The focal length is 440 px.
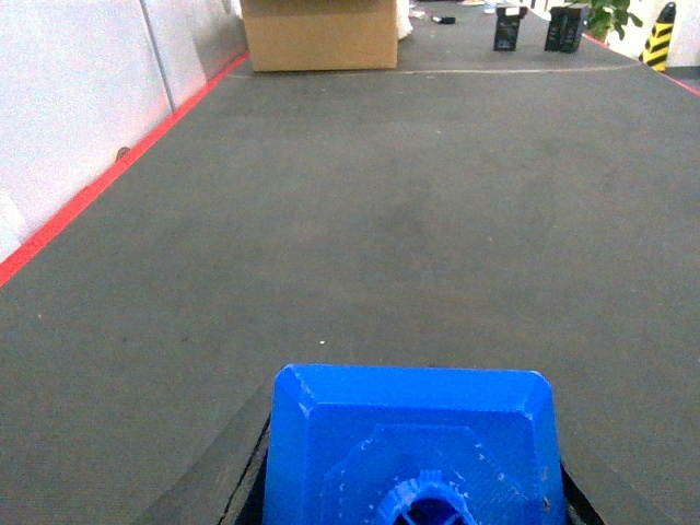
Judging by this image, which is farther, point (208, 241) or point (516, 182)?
point (516, 182)

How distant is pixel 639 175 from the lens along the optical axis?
747 millimetres

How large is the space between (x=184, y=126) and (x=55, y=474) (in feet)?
2.82

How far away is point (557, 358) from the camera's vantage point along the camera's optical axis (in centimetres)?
43.3

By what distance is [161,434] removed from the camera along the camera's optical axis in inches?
15.17

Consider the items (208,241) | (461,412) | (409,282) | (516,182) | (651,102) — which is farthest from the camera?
(651,102)

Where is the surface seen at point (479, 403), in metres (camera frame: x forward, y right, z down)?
(0.067, 0.018, 0.020)

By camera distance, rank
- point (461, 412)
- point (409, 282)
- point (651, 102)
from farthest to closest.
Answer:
point (651, 102) → point (409, 282) → point (461, 412)

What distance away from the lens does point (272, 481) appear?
0.07 metres

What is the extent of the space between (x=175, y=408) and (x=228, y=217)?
1.149ft

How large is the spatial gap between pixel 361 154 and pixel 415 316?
46.5 cm

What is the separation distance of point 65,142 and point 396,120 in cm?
65.0

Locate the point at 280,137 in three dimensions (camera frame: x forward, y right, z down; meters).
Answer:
(0.948, -0.173, -0.297)

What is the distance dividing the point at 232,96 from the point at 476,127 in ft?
2.21

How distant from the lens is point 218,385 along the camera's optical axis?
42.5 cm

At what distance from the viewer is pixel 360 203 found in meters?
0.70

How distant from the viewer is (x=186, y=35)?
1200 mm

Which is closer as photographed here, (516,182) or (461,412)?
(461,412)

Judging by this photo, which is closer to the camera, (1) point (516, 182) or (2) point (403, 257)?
(2) point (403, 257)

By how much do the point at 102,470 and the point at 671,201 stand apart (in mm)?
806

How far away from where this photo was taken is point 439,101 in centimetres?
109.6

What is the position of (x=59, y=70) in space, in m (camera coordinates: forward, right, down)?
(0.734, -0.506, -0.344)

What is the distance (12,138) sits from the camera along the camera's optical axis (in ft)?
2.10
